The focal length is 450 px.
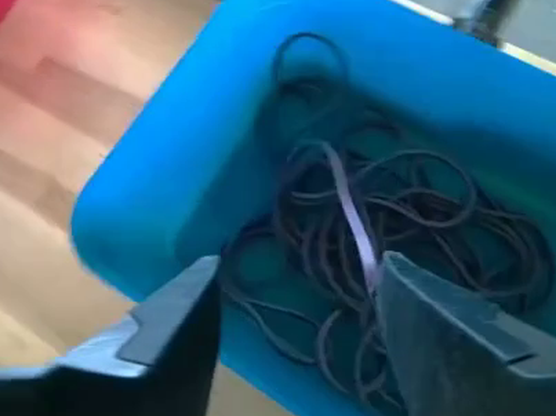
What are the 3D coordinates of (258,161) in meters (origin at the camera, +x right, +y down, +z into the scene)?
(-0.009, -0.021, 0.207)

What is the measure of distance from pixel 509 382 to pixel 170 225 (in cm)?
15.9

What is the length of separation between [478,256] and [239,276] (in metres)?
0.099

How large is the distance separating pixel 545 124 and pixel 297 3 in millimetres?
98

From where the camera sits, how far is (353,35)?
17.1 centimetres

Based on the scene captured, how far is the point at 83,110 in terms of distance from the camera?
8.71 inches

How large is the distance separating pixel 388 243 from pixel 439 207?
0.084 feet

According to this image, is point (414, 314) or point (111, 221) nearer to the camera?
point (414, 314)

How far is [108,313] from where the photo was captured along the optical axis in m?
0.197

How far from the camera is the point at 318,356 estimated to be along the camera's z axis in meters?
0.176

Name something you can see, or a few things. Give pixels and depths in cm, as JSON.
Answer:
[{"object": "teal basket", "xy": [173, 156], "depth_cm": 17.0}]

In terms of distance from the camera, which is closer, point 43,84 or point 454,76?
point 454,76

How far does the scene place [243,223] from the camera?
20.1 centimetres

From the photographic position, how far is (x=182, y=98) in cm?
15.5

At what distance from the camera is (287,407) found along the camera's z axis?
0.396 feet

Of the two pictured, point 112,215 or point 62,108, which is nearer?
point 112,215

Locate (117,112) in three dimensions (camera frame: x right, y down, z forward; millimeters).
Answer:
(-80, -48, 220)

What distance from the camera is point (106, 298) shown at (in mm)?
198
